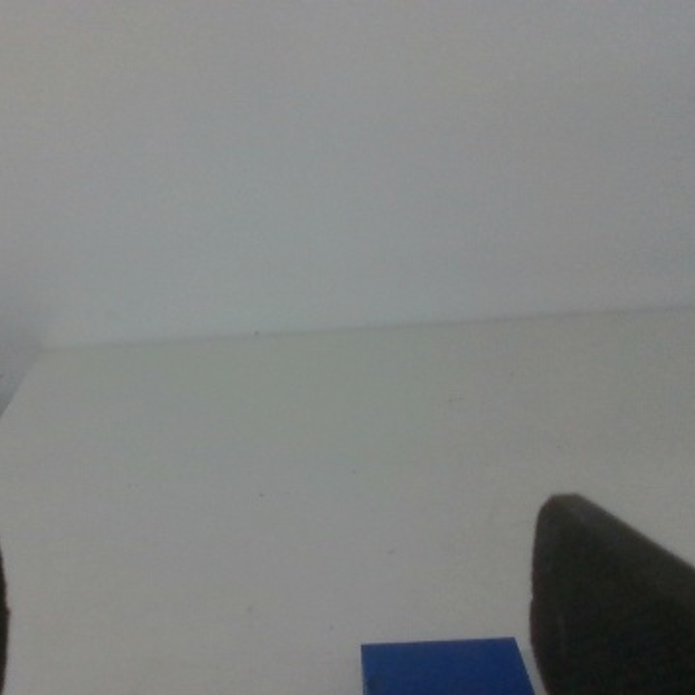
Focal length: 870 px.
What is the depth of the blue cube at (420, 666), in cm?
26.2
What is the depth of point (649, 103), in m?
0.564
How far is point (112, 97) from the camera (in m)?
0.577
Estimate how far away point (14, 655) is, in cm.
36.7
